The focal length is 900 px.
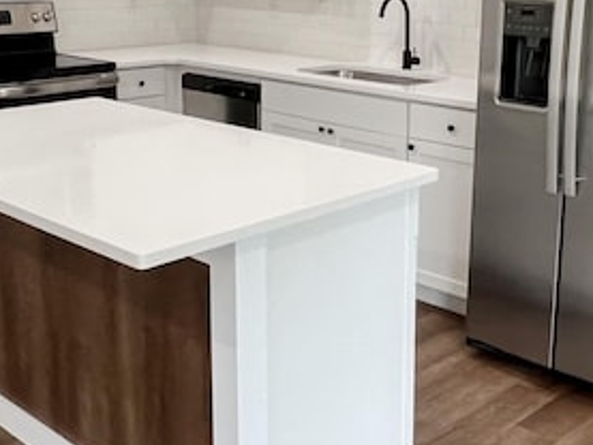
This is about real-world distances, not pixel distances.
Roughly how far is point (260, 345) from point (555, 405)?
4.63 feet

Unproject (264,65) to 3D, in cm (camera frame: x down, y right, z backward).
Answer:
(-80, -16, -451)

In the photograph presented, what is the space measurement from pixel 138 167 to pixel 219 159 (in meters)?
0.22

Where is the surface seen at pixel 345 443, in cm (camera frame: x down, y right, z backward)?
(56, 13, -237)

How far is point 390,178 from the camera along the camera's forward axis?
2.22 meters

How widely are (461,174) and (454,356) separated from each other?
27.5 inches

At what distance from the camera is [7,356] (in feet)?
9.48

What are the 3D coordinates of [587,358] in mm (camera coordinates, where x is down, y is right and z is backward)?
(451, 977, -3039)

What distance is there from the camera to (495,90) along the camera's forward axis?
10.0ft

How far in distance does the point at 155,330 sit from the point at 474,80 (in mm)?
2316

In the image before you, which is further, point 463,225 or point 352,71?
point 352,71

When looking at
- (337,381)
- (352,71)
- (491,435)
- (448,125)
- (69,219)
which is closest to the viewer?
(69,219)

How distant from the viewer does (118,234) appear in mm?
1779

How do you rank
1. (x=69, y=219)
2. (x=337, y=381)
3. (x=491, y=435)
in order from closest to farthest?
(x=69, y=219), (x=337, y=381), (x=491, y=435)

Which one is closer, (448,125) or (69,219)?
(69,219)

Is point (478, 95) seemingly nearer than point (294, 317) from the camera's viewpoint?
No

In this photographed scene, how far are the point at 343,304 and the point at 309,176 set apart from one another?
0.33m

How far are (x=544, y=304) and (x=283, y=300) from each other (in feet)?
4.38

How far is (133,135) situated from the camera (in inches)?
107

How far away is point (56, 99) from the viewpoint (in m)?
4.27

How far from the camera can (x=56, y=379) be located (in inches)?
105

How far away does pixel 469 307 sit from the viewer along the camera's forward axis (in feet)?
11.1

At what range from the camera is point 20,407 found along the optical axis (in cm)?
287
